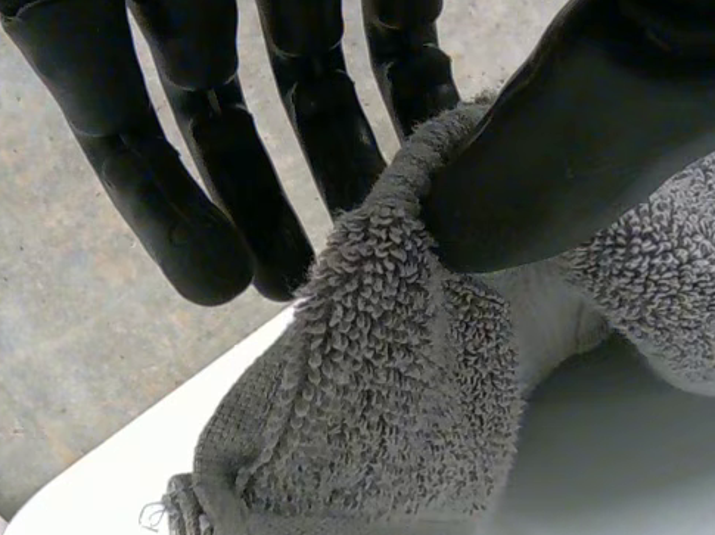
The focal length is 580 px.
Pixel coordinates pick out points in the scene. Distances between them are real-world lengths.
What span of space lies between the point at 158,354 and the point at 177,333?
0.03 meters

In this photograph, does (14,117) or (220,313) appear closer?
(14,117)

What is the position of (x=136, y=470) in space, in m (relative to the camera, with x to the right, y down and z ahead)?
(-0.207, 0.191, 0.537)

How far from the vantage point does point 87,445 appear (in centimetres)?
64.8

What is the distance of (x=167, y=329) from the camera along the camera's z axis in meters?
0.66

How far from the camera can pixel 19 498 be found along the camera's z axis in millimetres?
629

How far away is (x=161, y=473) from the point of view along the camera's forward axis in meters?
0.50

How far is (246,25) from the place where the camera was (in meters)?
0.64

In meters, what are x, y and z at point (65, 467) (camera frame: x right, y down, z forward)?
(-0.327, 0.225, 0.643)

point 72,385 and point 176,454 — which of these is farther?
point 72,385

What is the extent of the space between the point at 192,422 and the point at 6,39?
407mm

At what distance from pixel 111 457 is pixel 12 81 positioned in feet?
1.27

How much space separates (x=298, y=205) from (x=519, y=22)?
37.3cm

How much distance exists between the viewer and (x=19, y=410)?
2.039ft

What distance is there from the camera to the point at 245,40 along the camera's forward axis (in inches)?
25.41

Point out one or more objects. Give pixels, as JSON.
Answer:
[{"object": "towel", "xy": [376, 432]}]

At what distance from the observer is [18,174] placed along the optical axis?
59.2 centimetres

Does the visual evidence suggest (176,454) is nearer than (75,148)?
Yes
